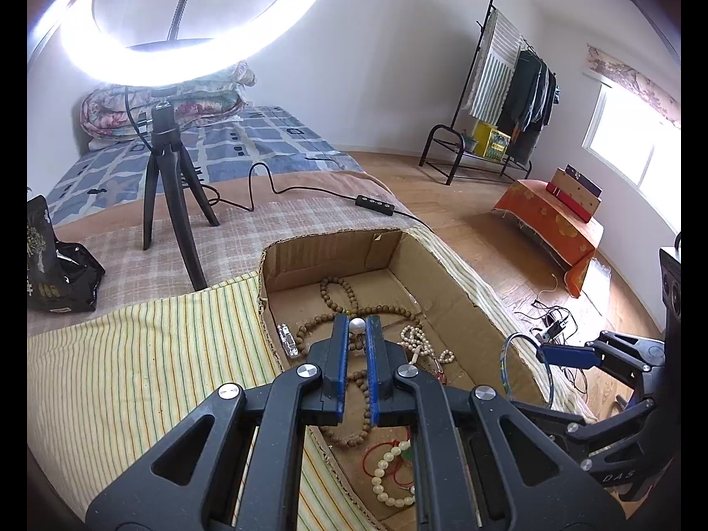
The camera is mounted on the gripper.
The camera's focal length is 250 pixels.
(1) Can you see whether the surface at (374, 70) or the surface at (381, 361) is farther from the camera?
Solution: The surface at (374, 70)
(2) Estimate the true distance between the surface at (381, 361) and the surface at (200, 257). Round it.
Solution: 28 centimetres
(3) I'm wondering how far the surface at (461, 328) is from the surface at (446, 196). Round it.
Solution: 140 centimetres
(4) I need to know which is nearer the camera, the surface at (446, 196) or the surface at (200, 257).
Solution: The surface at (200, 257)
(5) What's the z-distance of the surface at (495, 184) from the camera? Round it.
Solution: 208 centimetres
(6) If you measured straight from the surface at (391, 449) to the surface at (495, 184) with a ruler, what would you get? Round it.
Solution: 249 centimetres
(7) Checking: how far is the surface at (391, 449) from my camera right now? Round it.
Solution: 15 centimetres
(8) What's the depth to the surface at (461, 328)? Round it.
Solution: 23 centimetres
